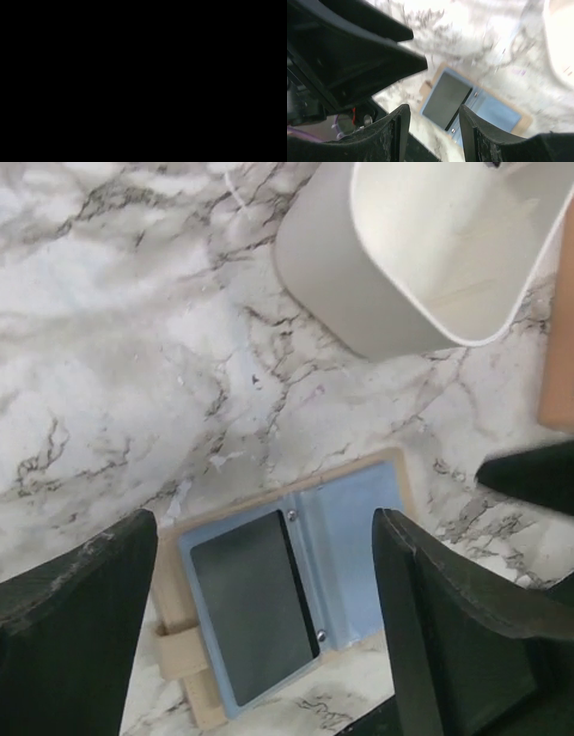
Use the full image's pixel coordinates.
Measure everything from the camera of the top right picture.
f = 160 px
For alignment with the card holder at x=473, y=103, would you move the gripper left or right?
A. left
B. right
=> B
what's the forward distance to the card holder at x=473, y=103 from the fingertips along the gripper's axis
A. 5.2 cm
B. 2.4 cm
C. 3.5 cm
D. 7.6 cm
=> A
